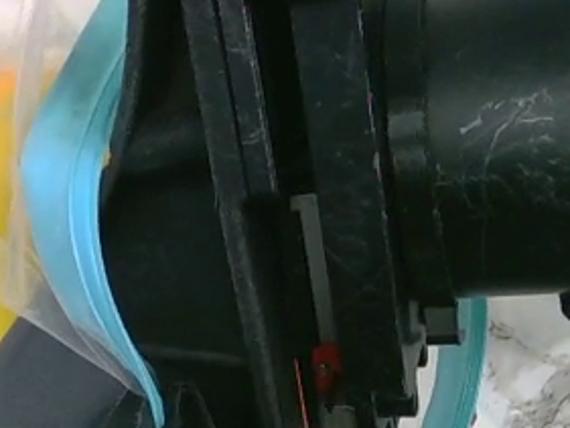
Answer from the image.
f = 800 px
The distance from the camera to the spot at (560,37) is 12.8 centimeters.
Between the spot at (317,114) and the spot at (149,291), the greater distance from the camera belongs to the spot at (149,291).
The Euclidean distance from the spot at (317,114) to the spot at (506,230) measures 3.6 centimeters.
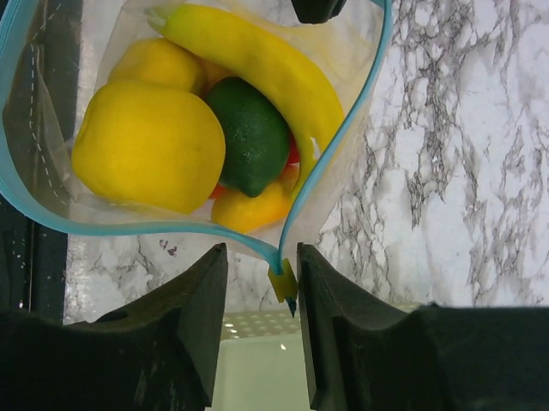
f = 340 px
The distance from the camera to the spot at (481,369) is 3.0 centimeters.
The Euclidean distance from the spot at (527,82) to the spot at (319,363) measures 54.7 centimeters.
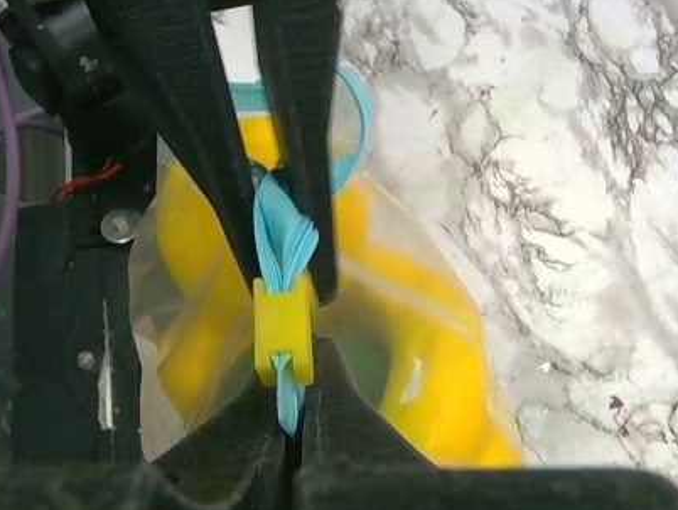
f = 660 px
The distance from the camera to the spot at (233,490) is 6.8 centimeters.
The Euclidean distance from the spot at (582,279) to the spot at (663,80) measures 20.6 centimeters.
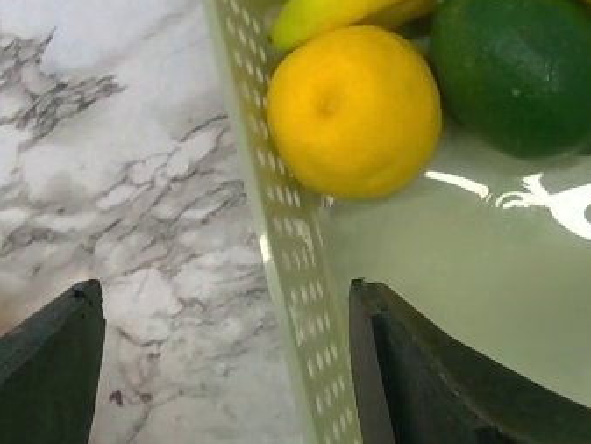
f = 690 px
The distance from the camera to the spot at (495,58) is 27.5 centimeters.
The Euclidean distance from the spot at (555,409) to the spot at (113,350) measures 32.2 centimeters.
